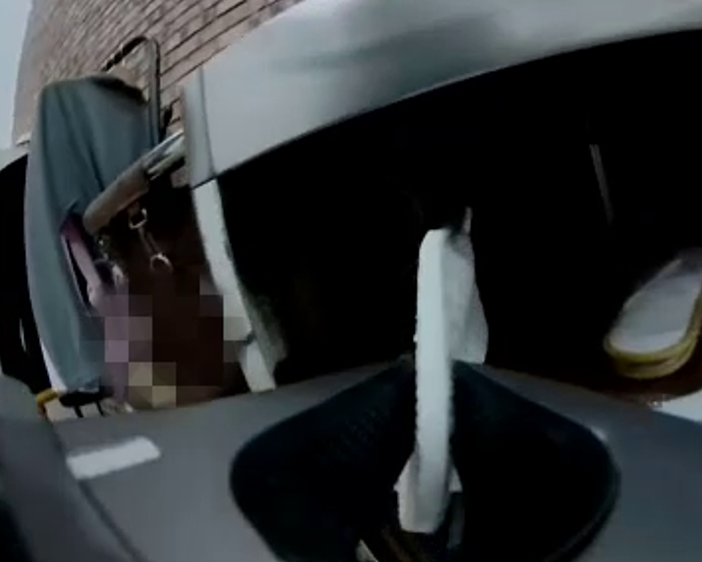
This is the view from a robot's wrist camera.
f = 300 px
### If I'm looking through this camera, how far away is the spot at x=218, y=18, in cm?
66.6 centimetres

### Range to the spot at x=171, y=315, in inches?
11.4 inches

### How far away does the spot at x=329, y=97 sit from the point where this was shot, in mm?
126 millimetres

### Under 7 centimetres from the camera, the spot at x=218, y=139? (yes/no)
no

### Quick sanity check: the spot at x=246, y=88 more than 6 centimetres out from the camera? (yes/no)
yes

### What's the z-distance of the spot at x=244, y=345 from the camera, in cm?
19.9 centimetres

